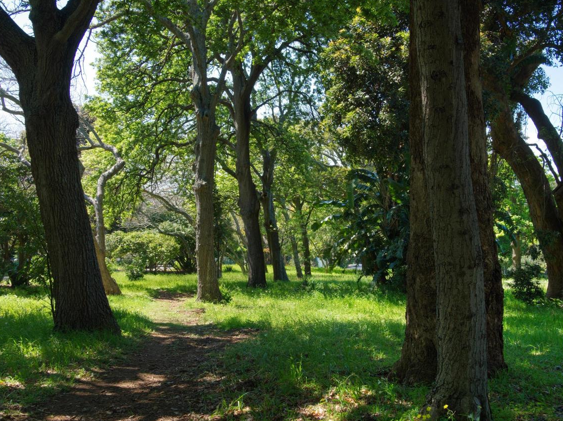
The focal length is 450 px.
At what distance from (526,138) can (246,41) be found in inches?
361

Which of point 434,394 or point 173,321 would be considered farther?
point 173,321

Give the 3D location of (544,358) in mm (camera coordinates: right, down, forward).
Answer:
(3372, 1902, 5708)

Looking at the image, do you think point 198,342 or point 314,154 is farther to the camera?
point 314,154

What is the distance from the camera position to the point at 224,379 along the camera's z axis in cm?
530

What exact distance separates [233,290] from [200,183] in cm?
473

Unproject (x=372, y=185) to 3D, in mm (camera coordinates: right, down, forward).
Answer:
(2899, -791, 14355)

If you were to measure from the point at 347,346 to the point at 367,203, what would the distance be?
30.4 feet

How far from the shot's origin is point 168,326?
9.66m

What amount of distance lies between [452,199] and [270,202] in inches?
710

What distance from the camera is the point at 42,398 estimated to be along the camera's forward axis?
4803mm

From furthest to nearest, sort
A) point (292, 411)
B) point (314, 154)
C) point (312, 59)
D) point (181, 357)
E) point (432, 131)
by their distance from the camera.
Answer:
point (314, 154), point (312, 59), point (181, 357), point (292, 411), point (432, 131)

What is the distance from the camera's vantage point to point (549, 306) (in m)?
12.4

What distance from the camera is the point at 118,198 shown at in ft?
53.6

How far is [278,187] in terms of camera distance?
2367 centimetres

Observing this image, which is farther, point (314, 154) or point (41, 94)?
point (314, 154)

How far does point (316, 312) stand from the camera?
10.3m

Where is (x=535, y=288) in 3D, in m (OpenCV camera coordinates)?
(7.44, 2.28, 13.04)

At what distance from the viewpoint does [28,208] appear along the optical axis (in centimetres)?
813

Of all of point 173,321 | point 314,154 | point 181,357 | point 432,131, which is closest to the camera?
point 432,131

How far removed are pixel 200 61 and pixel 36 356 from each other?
30.4 feet

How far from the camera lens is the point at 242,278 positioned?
24059 millimetres

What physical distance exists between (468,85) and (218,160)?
1572 cm
